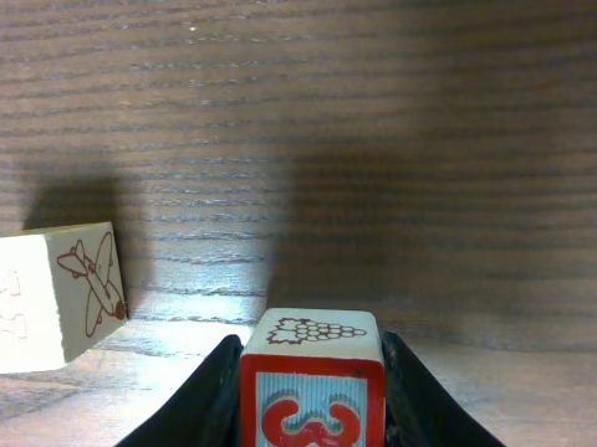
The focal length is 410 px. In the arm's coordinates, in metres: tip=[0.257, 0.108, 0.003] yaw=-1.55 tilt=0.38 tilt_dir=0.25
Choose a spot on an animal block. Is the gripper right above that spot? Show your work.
Animal block: at (312, 392)
Spot straight below the gripper: (303, 369)
Gap right in the image: about 0.004 m
Gap up in the image: about 0.005 m (as if seen from straight overhead; perspective puts the point's pixel below the landing spot)
Image right, in the arm's axes = (cos(yaw), sin(yaw)) = (cos(-1.55), sin(-1.55)) = (0.021, -1.000)
Image up, in the arm's axes = (-sin(yaw), cos(yaw)) = (1.000, 0.021)
Move = gap right * image right + gap up * image up = 0.004 * (0.021, -1.000) + 0.005 * (1.000, 0.021) = (0.005, -0.004) m
Target = tip + move = (0.257, 0.108) + (0.005, -0.004) = (0.262, 0.104) m
Length of the move = sqrt(0.005^2 + (-0.004)^2) = 0.006 m
Lined up (within 0.02 m)? 0.006 < 0.02, so yes
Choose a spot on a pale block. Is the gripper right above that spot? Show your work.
Pale block: at (25, 291)
Spot straight below the gripper: (303, 369)
Gap right in the image: about -0.059 m
Gap up in the image: about 0.020 m
Image right, in the arm's axes = (cos(yaw), sin(yaw)) = (cos(-1.55), sin(-1.55)) = (0.021, -1.000)
Image up, in the arm's axes = (-sin(yaw), cos(yaw)) = (1.000, 0.021)
Move = gap right * image right + gap up * image up = -0.059 * (0.021, -1.000) + 0.020 * (1.000, 0.021) = (0.019, 0.059) m
Target = tip + move = (0.257, 0.108) + (0.019, 0.059) = (0.276, 0.167) m
Length of the move = sqrt(0.019^2 + 0.059^2) = 0.062 m
Lined up (within 0.02 m)? 0.062 >= 0.02, so no
